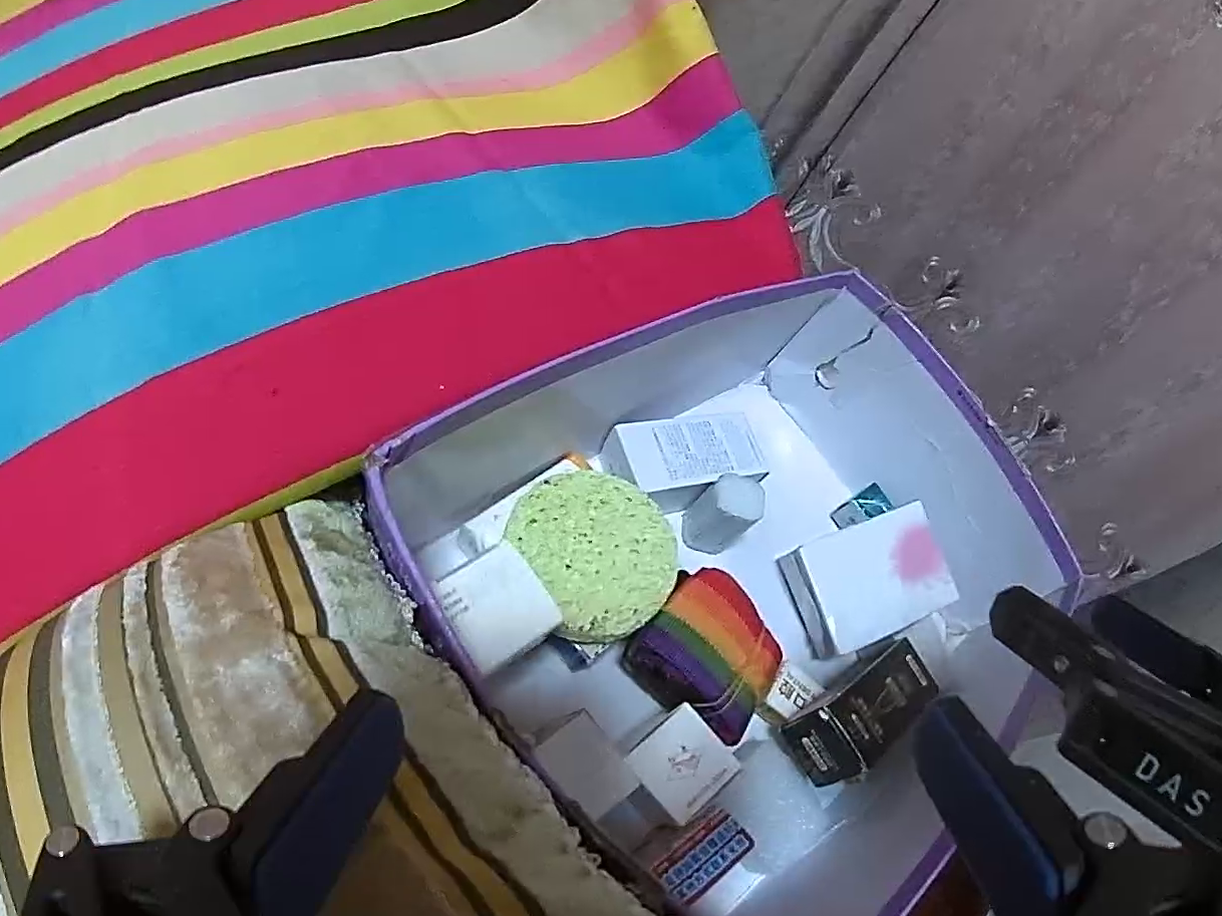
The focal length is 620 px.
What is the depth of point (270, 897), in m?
0.056
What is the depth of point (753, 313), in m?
0.304
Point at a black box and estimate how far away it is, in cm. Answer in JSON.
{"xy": [861, 721], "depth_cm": 26.5}
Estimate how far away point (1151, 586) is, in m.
0.752
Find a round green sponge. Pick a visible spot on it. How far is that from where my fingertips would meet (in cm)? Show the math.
Where the fingertips would meet: at (658, 680), depth ≈ 13.1 cm
Round green sponge: at (593, 536), depth ≈ 26.8 cm
Forward = object depth - fingertip depth = 26.8 - 13.1 = 13.7 cm
Right of the fingertips ≈ -2.9 cm
Down from the fingertips ≈ -2.8 cm
Straight-line distance = sqrt(forward^2 + right^2 + down^2) = sqrt(13.7^2 + (-2.9)^2 + (-2.8)^2) = 14.3 cm
